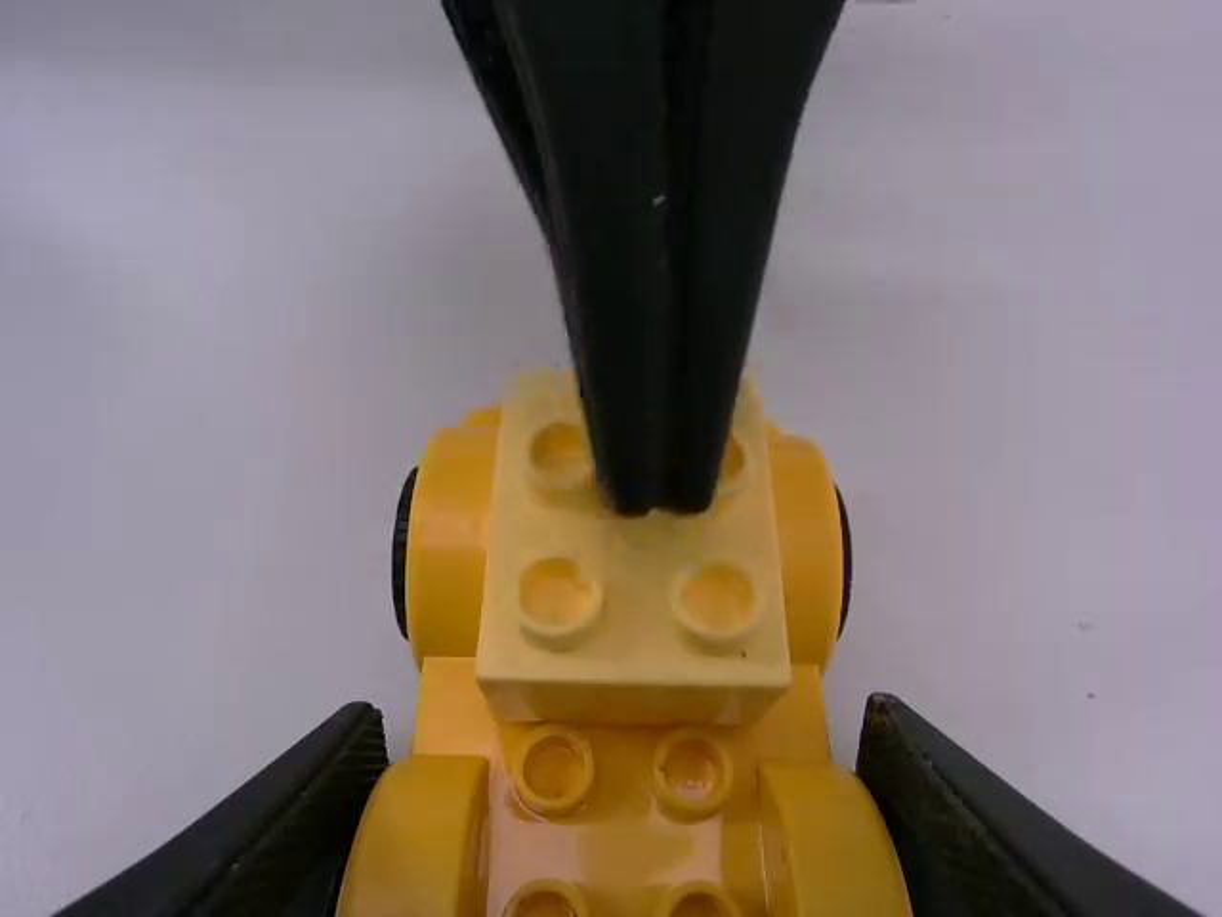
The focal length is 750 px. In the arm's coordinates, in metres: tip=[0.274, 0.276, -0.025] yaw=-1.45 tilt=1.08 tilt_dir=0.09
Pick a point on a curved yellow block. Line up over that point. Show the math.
Curved yellow block: at (413, 860)
Going straight down, the gripper lands at: (618, 742)
Offset right in the picture ≈ -0.020 m
Offset up in the picture ≈ -0.017 m
Picture right, in the arm's axes = (cos(yaw), sin(yaw)) = (cos(-1.45), sin(-1.45)) = (0.121, -0.993)
Picture up, in the arm's axes = (-sin(yaw), cos(yaw)) = (0.993, 0.121)
Move = offset right × picture right + offset up × picture up = -0.020 × (0.121, -0.993) + (-0.017) × (0.993, 0.121) = (-0.019, 0.018) m
Goal = tip + move = (0.274, 0.276) + (-0.019, 0.018) = (0.255, 0.294) m
Distance to move = √((-0.019)² + 0.018²) = 0.026 m
Lined up already (within 0.02 m)? 0.026 ≥ 0.02, so no
